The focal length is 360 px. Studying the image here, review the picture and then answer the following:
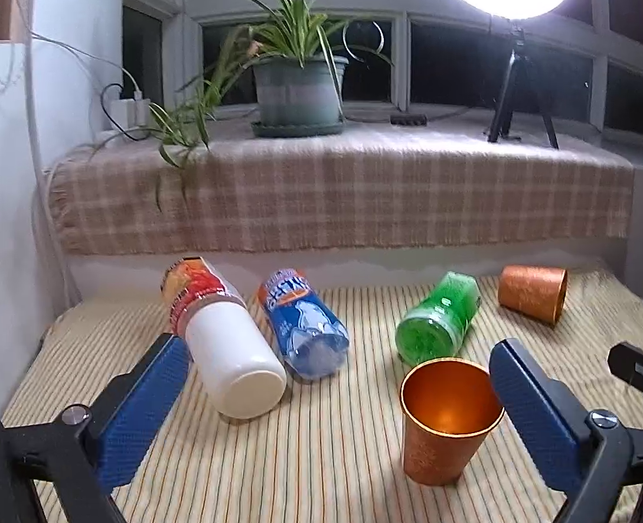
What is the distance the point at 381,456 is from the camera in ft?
0.881

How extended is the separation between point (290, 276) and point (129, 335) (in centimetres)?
22.2

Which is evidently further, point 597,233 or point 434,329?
point 597,233

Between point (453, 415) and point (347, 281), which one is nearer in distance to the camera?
point (453, 415)

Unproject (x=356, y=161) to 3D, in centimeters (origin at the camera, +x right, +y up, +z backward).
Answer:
(4.3, 12.1, -43.0)

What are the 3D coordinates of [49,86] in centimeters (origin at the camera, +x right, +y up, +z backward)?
(-42.4, 25.8, -39.5)

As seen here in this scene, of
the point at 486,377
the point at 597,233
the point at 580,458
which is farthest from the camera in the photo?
the point at 597,233

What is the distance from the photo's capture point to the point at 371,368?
36.6cm

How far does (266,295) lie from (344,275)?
0.136 metres

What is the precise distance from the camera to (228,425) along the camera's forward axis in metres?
0.300

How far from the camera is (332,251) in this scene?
1.594ft

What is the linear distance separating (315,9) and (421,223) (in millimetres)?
902

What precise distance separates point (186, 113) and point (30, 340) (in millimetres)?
394

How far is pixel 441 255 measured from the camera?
0.496 meters

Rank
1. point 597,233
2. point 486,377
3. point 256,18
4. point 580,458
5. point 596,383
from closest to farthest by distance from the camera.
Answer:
point 580,458
point 486,377
point 596,383
point 597,233
point 256,18

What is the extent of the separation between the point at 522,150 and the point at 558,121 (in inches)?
41.72

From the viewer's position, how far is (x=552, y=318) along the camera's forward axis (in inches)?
14.88

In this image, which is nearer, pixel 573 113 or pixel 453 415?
pixel 453 415

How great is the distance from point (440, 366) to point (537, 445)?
0.184 metres

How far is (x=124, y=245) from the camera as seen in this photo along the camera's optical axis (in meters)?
0.464

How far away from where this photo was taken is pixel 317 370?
0.342 m

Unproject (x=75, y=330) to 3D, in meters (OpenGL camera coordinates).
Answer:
(-0.335, -0.099, -0.410)

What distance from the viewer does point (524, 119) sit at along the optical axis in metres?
1.154
